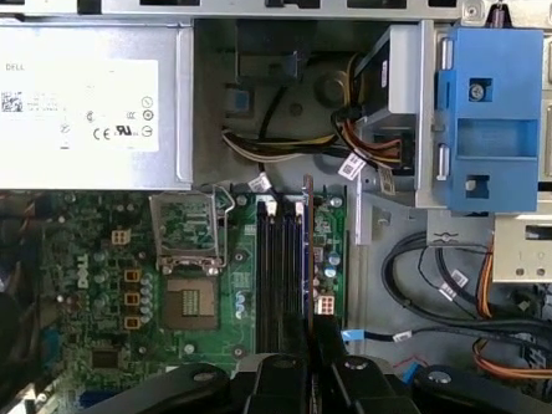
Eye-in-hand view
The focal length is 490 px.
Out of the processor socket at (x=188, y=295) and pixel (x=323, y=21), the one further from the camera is the processor socket at (x=188, y=295).
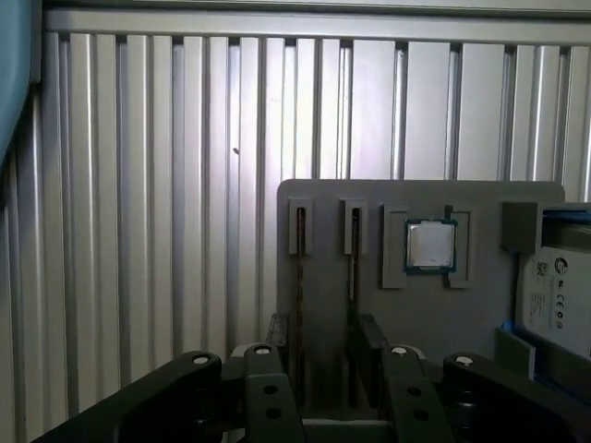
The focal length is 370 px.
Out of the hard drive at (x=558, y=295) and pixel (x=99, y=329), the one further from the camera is pixel (x=99, y=329).
